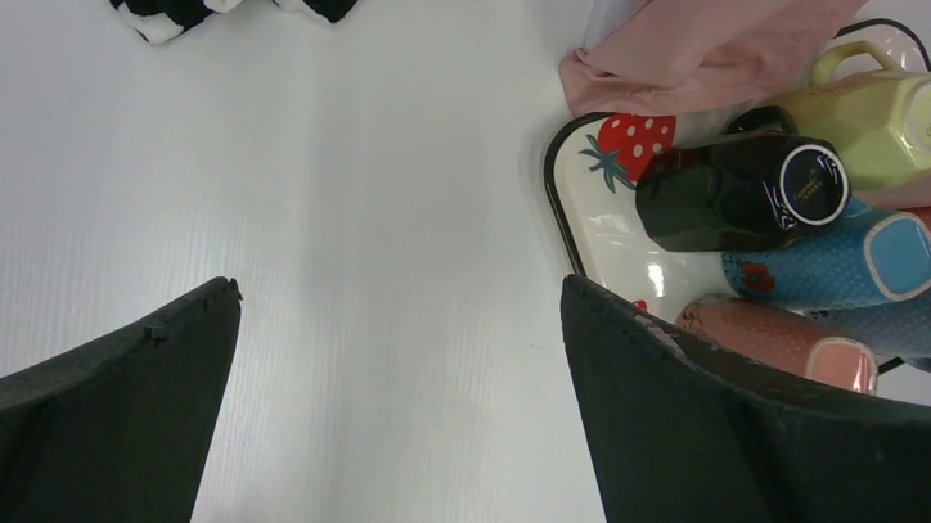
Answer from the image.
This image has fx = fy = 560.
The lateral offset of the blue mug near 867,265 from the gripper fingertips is 28.1 cm to the right.
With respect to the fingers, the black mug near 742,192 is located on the right.
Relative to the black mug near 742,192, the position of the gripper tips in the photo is lower.
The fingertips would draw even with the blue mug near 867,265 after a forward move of 10.5 cm.
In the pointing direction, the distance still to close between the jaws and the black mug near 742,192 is 13.9 cm.
